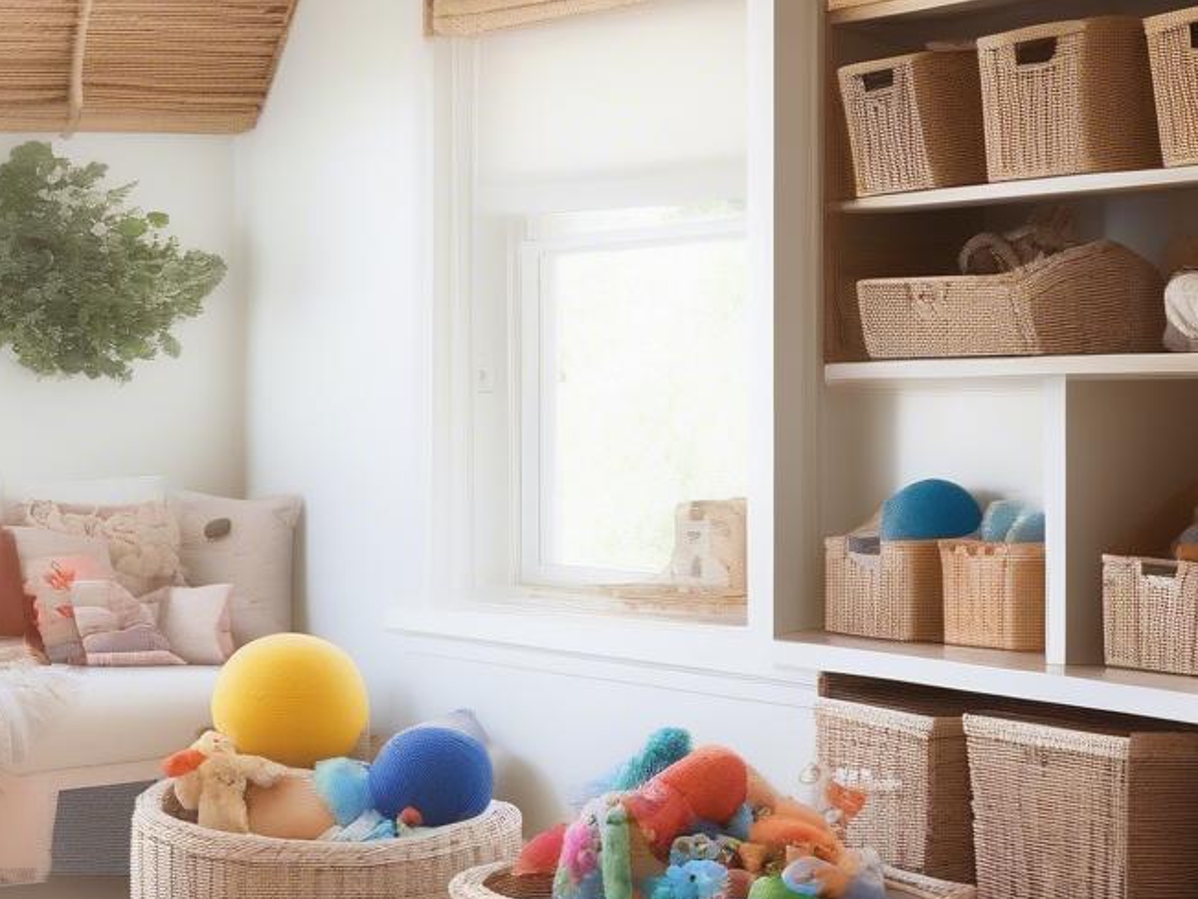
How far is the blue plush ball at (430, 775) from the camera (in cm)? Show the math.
Edges: (367, 775), (493, 775)
True span ≈ 22.5 cm
Apparent span = 493 - 367 = 126 px
Focal length ≈ 2470 px
Distance from the camera = focal length · true span / apparent span = 2470 · 22.5 / 126 = 441.1 cm
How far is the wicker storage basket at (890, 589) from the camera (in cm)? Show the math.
Edges: (823, 589), (942, 589)
True span ≈ 16.9 cm
Apparent span = 942 - 823 = 119 px
Distance from the camera = focal length · true span / apparent span = 2470 · 16.9 / 119 = 350.8 cm
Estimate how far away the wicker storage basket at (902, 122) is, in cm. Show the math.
Edges: (914, 51), (914, 192)
True span ≈ 19.8 cm
Apparent span = 192 - 51 = 141 px
Distance from the camera = focal length · true span / apparent span = 2470 · 19.8 / 141 = 346.9 cm
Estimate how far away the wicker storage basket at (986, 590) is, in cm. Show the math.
Edges: (992, 543), (992, 651)
True span ≈ 14.8 cm
Apparent span = 651 - 543 = 108 px
Distance from the camera = focal length · true span / apparent span = 2470 · 14.8 / 108 = 338.5 cm
